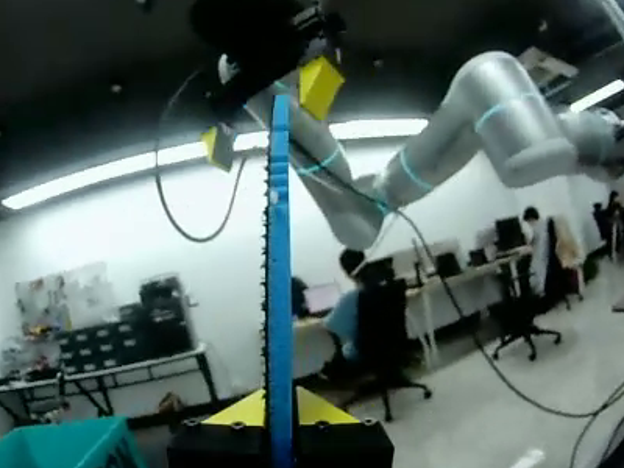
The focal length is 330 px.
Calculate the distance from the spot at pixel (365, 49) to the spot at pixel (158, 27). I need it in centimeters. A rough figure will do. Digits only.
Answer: 213
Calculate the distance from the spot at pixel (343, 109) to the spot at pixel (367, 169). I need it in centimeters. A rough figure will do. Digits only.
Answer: 72
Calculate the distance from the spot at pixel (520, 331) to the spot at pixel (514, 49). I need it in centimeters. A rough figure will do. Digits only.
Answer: 295
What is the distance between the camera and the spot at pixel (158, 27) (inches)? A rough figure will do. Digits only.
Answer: 82
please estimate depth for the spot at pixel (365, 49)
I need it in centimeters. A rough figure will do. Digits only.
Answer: 317
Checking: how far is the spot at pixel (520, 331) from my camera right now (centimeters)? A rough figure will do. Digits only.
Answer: 242
